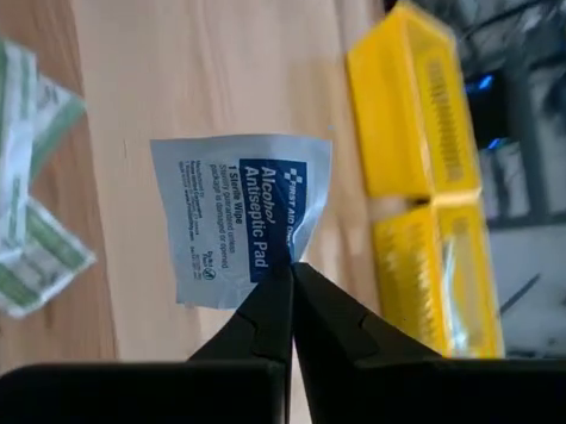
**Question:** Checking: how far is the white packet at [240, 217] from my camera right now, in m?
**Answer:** 0.11

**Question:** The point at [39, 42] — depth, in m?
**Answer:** 0.15

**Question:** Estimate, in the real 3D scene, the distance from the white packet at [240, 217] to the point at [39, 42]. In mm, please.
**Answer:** 123

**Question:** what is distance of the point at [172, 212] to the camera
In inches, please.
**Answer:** 4

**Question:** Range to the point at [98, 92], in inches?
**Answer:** 7

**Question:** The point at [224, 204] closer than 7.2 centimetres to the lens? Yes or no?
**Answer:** no

